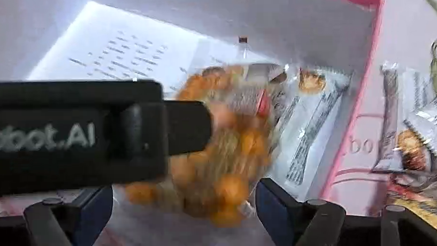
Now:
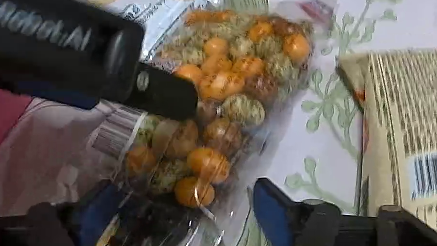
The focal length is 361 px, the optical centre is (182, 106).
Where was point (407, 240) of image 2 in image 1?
on the gripper
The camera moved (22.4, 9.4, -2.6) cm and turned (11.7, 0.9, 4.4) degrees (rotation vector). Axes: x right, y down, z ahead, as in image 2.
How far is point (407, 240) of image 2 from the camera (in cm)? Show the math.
Same point in image 1: it moves with the camera, so can't triangulate
Estimated depth ≈ 7.6 cm
